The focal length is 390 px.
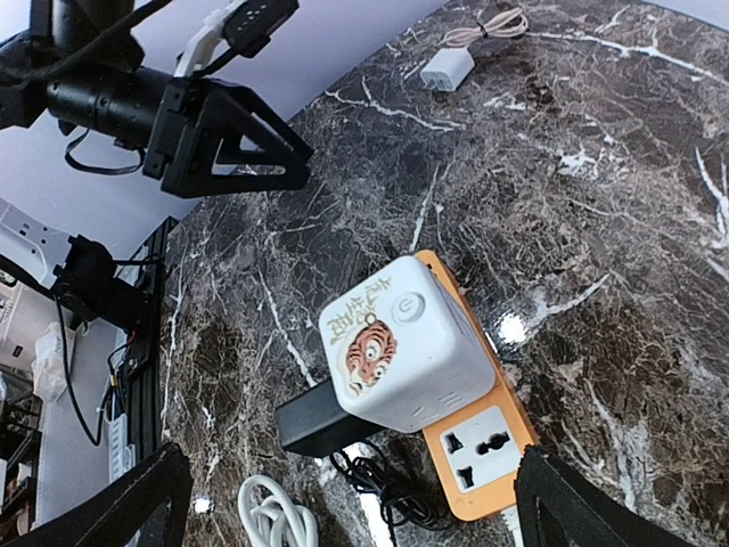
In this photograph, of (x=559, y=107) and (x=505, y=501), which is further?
(x=559, y=107)

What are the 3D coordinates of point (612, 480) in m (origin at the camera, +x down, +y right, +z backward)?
(0.101, 0.127, -0.144)

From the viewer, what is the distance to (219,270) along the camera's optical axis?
0.445m

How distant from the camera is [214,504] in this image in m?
0.273

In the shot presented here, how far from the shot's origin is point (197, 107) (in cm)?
20.8

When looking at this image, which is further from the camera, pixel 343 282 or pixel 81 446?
pixel 81 446

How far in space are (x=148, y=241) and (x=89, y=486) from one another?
442 millimetres

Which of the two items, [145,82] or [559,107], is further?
[559,107]

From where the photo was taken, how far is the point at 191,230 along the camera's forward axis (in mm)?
556

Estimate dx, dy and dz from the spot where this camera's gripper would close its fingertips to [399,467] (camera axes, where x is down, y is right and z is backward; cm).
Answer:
(6.4, 2.7, -12.0)

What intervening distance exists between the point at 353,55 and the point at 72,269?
49.9 centimetres

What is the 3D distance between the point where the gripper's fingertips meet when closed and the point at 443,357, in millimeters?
59

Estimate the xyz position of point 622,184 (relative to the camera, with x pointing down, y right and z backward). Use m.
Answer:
(-0.061, 0.180, -0.214)

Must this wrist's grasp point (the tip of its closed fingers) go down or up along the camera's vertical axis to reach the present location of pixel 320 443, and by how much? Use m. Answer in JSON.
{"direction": "down", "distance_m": 0.032}

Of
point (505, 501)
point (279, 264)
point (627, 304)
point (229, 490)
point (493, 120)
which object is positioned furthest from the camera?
point (279, 264)

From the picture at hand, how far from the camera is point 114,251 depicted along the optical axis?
0.663 metres

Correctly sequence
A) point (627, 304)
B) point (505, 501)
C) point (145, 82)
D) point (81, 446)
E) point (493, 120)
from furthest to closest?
point (81, 446) → point (493, 120) → point (145, 82) → point (627, 304) → point (505, 501)

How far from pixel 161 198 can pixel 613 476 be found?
0.714 m

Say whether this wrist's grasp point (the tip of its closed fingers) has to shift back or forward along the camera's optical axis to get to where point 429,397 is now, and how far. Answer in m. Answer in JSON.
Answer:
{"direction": "forward", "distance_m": 0.060}

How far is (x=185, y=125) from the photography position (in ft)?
0.658

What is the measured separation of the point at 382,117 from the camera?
1.351 feet

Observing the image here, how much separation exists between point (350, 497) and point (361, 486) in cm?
2.2

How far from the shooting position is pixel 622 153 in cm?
22.3

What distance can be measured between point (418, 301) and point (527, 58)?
1.065 feet

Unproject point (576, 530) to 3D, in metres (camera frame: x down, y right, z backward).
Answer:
(0.054, 0.047, -0.061)

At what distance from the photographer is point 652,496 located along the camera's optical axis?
0.420 ft

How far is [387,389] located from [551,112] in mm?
270
